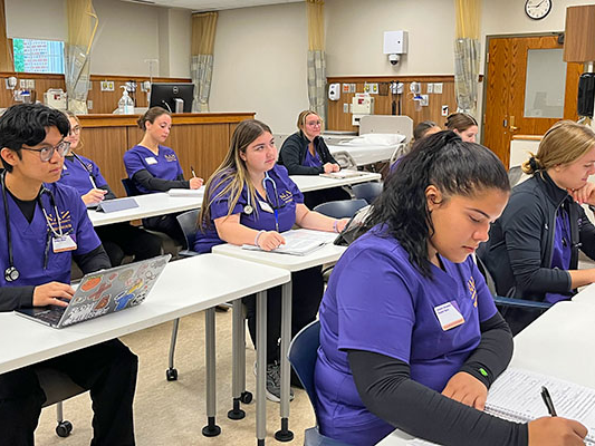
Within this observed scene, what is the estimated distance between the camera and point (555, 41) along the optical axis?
8154 millimetres

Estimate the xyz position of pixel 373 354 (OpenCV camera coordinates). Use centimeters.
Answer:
(15, 25, 125)

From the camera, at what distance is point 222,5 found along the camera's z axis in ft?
34.5

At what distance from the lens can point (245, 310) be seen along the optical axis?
2760mm

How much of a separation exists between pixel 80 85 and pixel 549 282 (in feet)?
28.3

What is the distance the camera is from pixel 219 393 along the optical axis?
9.97 ft

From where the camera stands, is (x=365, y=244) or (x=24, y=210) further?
(x=24, y=210)

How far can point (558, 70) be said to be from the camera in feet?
27.0

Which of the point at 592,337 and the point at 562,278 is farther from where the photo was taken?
the point at 562,278

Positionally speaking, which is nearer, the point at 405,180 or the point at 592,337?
the point at 405,180

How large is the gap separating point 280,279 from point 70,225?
76 cm

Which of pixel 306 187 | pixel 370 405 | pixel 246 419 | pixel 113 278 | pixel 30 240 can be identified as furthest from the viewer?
pixel 306 187

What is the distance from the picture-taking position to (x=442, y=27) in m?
8.96

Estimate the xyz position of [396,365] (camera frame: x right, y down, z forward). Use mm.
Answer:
(193, 276, 1256)

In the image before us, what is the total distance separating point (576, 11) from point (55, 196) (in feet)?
14.1

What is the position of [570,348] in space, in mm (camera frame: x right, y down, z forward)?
(715, 328, 1700)

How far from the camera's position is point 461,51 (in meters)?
8.54

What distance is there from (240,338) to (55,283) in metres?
1.03

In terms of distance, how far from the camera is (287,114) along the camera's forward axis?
10.7 meters

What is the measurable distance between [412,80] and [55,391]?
8.18 meters

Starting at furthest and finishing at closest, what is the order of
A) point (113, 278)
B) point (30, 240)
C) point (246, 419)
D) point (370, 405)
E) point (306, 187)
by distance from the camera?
point (306, 187) > point (246, 419) > point (30, 240) > point (113, 278) > point (370, 405)

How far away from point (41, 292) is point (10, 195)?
0.39 m

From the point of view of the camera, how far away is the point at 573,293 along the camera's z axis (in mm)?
2506
